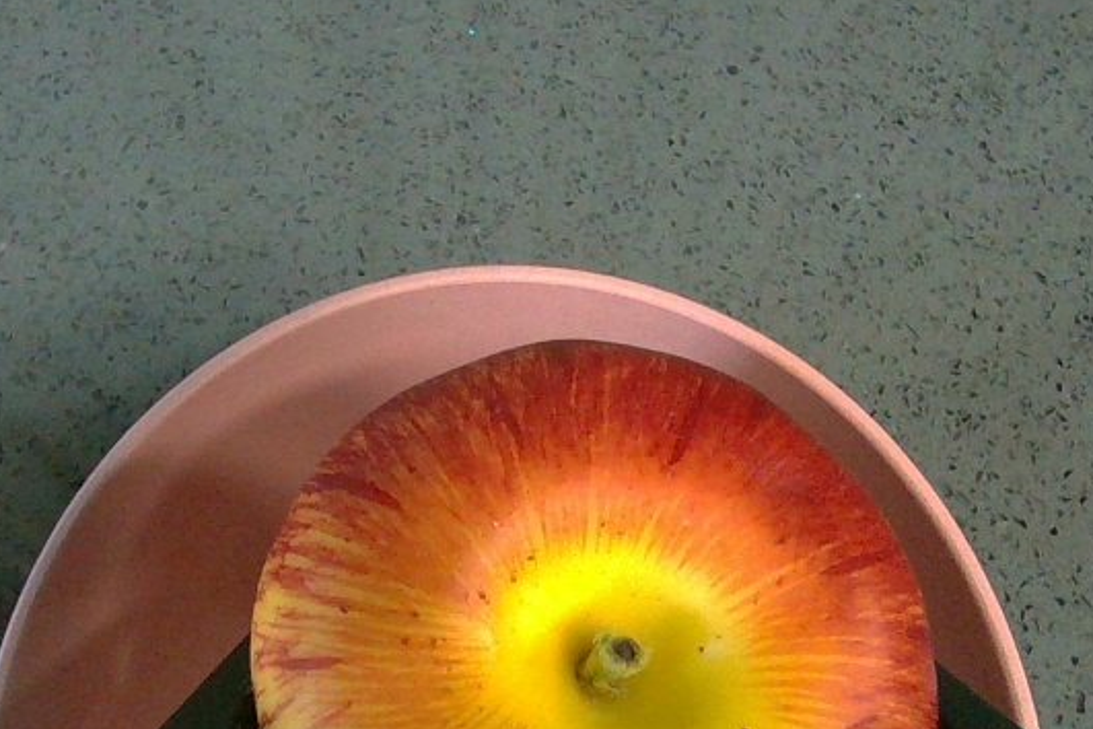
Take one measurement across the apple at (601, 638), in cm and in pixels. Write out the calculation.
Actual size ≈ 6.2 cm
Edges: (252, 638), (929, 638)
Size in the image = 929 − 252 = 677 px
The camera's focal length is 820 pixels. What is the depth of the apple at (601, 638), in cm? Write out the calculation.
Distance = focal length × actual size ÷ size in the image = 820 × 6.2 ÷ 677 = 7.5 cm
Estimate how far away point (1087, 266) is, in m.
0.200
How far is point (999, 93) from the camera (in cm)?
22.2
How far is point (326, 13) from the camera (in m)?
0.231
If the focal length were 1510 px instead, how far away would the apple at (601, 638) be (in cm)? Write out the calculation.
Distance = focal length × actual size ÷ size in the image = 1510 × 6.2 ÷ 677 = 13.8 cm
